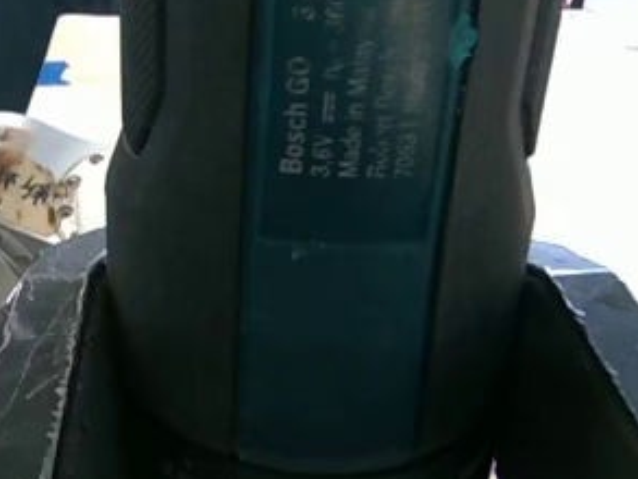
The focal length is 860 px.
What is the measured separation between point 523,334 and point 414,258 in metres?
0.018

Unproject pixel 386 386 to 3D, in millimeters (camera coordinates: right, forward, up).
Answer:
(5, 71, -12)

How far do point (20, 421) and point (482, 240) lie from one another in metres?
0.037

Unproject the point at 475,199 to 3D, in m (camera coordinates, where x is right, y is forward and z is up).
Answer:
(0.012, 0.066, 0.003)

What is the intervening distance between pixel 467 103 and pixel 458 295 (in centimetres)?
1.6

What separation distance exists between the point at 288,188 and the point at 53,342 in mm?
23

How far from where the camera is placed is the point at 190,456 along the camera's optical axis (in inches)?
2.95

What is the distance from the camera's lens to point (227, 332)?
6.8cm

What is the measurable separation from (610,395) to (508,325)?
1.3 cm

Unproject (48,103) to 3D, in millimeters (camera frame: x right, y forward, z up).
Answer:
(-167, 512, 83)

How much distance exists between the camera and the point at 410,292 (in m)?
0.067

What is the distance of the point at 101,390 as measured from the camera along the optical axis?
0.230 feet

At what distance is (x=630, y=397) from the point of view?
0.211 ft

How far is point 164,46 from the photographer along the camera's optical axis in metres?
0.061

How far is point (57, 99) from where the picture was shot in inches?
20.54

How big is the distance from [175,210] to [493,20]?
1.06 inches

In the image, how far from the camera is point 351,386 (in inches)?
2.75

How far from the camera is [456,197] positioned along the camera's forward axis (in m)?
0.065
